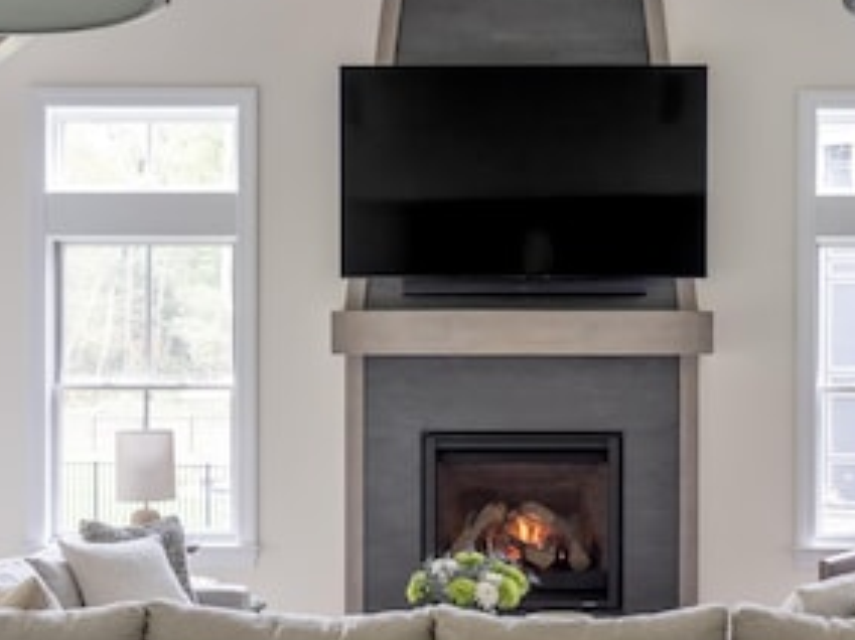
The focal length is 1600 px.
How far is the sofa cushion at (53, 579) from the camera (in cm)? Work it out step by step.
Edges: (40, 549), (75, 608)
Actual size ≈ 23.7 cm
Size in the image = sqrt((75 - 40)^2 + (608 - 549)^2) = 69 px
Distance from the camera = focal length * actual size / size in the image = 1600 * 23.7 / 69 = 549.6 cm
